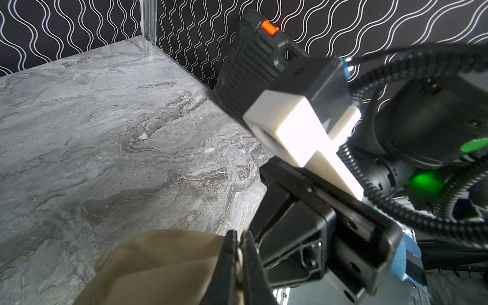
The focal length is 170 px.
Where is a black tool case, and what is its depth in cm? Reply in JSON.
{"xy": [261, 54], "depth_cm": 43.7}
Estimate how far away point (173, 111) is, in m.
0.519
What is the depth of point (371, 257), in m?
0.107
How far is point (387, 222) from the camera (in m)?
0.101
